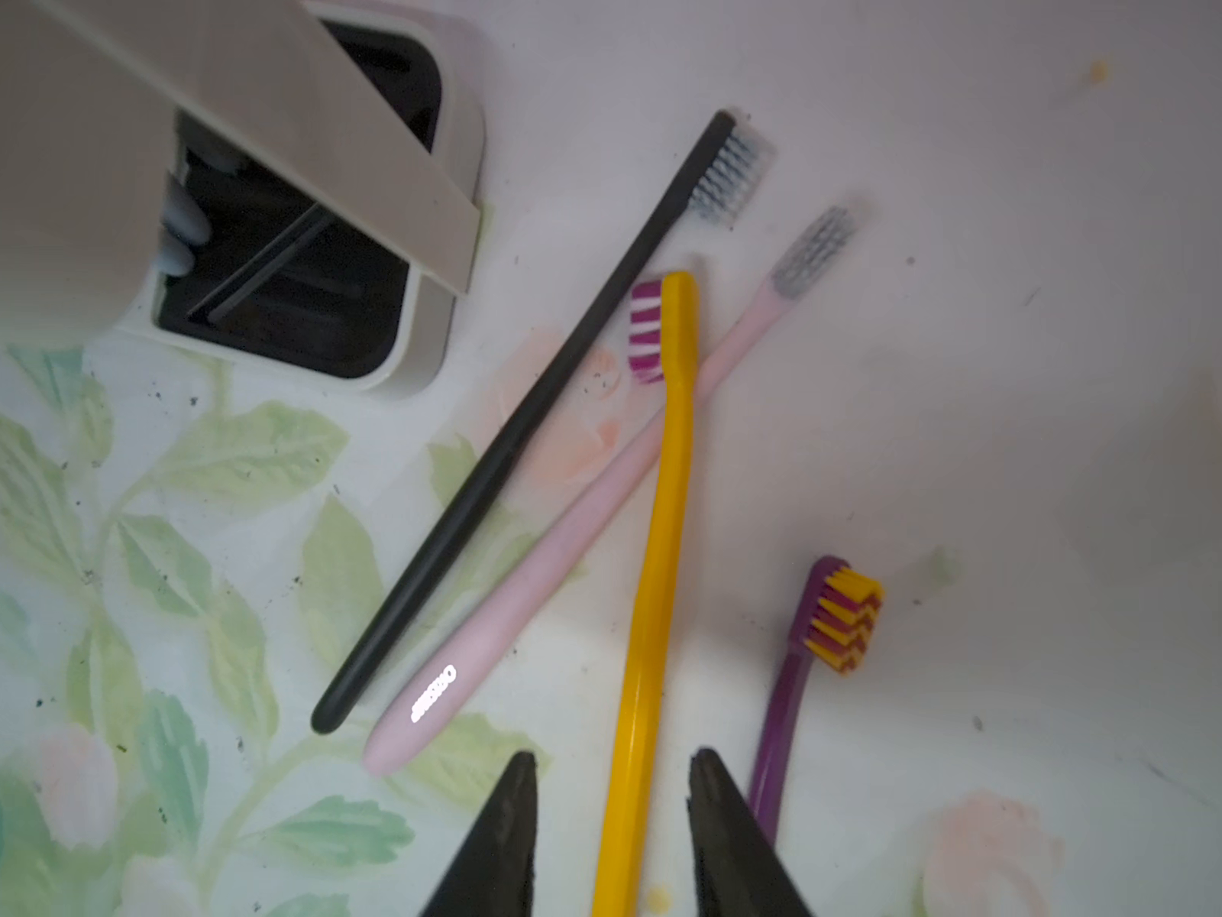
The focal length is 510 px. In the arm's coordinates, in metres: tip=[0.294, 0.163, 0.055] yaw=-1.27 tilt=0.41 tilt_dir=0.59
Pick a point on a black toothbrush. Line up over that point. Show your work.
Black toothbrush: at (714, 179)
Where the gripper would land: (633, 674)
Gap right in the picture ~ 0.019 m
Gap up in the picture ~ 0.121 m
Picture right, in the arm's axes = (cos(yaw), sin(yaw)) = (cos(-1.27), sin(-1.27)) = (0.296, -0.955)
Picture up, in the arm's axes = (-sin(yaw), cos(yaw)) = (0.955, 0.296)
Move = gap right * picture right + gap up * picture up = 0.019 * (0.296, -0.955) + 0.121 * (0.955, 0.296) = (0.121, 0.018) m
Goal = tip + move = (0.294, 0.163) + (0.121, 0.018) = (0.415, 0.181) m
Length of the move = sqrt(0.121**2 + 0.018**2) = 0.122 m
Already lined up (within 0.02 m)? 0.122 >= 0.02, so no
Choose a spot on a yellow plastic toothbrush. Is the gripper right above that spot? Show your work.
Yellow plastic toothbrush: at (663, 303)
Where the gripper would land: (633, 674)
Gap right in the picture ~ 0.006 m
Gap up in the picture ~ 0.089 m
Picture right, in the arm's axes = (cos(yaw), sin(yaw)) = (cos(-1.27), sin(-1.27)) = (0.296, -0.955)
Picture up, in the arm's axes = (-sin(yaw), cos(yaw)) = (0.955, 0.296)
Move = gap right * picture right + gap up * picture up = 0.006 * (0.296, -0.955) + 0.089 * (0.955, 0.296) = (0.087, 0.021) m
Goal = tip + move = (0.294, 0.163) + (0.087, 0.021) = (0.381, 0.184) m
Length of the move = sqrt(0.087**2 + 0.021**2) = 0.089 m
Lined up (within 0.02 m)? 0.089 >= 0.02, so no
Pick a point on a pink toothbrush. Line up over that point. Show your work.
Pink toothbrush: at (450, 676)
Where the gripper would land: (633, 674)
Gap right in the picture ~ -0.053 m
Gap up in the picture ~ -0.006 m
Picture right, in the arm's axes = (cos(yaw), sin(yaw)) = (cos(-1.27), sin(-1.27)) = (0.296, -0.955)
Picture up, in the arm's axes = (-sin(yaw), cos(yaw)) = (0.955, 0.296)
Move = gap right * picture right + gap up * picture up = -0.053 * (0.296, -0.955) + (-0.006) * (0.955, 0.296) = (-0.021, 0.049) m
Goal = tip + move = (0.294, 0.163) + (-0.021, 0.049) = (0.273, 0.212) m
Length of the move = sqrt((-0.021)**2 + 0.049**2) = 0.053 m
Already lined up (within 0.02 m)? 0.053 >= 0.02, so no
